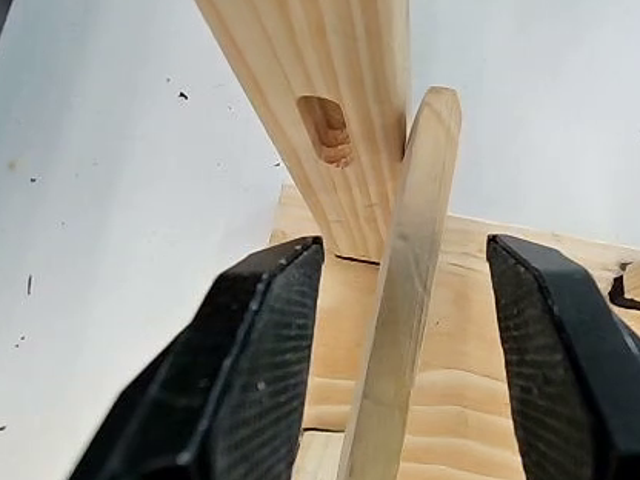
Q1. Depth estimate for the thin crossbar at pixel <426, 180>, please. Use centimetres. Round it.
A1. 10 centimetres

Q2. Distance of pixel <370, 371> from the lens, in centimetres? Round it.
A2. 8 centimetres

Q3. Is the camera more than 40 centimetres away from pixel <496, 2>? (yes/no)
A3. no

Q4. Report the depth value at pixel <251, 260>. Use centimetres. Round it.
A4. 9 centimetres

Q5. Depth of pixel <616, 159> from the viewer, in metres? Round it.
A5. 0.25 metres

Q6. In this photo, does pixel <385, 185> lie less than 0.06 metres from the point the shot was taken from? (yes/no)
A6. no

